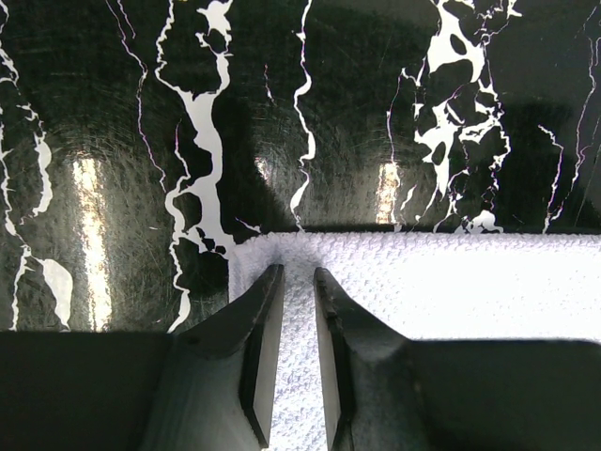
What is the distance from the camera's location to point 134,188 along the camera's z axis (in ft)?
0.418

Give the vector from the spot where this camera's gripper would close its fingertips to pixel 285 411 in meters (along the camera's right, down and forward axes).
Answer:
(-0.006, 0.068, 0.026)

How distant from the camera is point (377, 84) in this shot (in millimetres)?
140

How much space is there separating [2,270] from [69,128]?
55mm

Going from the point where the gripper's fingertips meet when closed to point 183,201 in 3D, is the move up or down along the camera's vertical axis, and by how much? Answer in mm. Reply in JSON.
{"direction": "up", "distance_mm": 29}

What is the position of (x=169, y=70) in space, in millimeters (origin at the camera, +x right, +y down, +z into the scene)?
(-43, -52, 119)

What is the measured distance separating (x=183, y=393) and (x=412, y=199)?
142mm

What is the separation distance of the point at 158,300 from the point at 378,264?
9.4cm

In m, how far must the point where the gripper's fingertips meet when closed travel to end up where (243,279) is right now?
0.022

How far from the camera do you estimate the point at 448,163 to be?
160mm

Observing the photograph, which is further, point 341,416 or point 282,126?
point 282,126

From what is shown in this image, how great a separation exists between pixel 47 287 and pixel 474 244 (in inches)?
7.15

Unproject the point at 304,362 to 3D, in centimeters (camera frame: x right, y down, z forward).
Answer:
(0.1, 6.2, 17.0)

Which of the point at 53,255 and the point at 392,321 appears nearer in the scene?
the point at 53,255

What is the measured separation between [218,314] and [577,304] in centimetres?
21.2

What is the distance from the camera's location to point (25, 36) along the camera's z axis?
106 millimetres

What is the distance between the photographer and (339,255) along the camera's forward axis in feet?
0.519

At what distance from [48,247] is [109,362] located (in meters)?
0.117

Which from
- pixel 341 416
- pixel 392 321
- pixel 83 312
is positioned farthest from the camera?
pixel 392 321

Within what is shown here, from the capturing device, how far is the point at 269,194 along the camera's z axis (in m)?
0.142

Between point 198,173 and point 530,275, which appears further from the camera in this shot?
point 530,275

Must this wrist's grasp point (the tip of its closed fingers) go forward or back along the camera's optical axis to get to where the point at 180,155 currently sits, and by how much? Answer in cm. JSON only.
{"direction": "back", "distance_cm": 2.1}

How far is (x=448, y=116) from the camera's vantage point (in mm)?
153

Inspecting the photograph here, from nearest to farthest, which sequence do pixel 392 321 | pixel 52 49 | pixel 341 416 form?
1. pixel 341 416
2. pixel 52 49
3. pixel 392 321

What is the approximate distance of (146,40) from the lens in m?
0.115

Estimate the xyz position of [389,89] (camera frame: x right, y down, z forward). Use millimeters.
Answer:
(34, -54, 142)

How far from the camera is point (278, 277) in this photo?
0.426 feet
